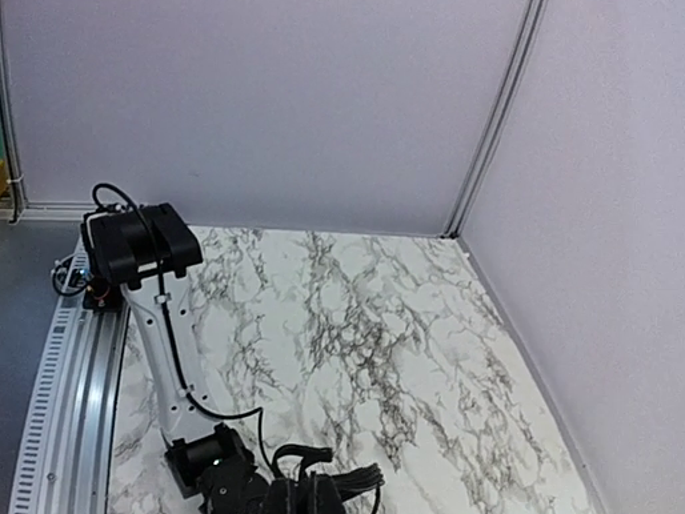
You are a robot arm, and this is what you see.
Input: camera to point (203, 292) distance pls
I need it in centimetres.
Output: 77.0 centimeters.
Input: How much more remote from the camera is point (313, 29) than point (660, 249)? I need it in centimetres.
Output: 21.2 centimeters.
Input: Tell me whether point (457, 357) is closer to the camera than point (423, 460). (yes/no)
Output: No.
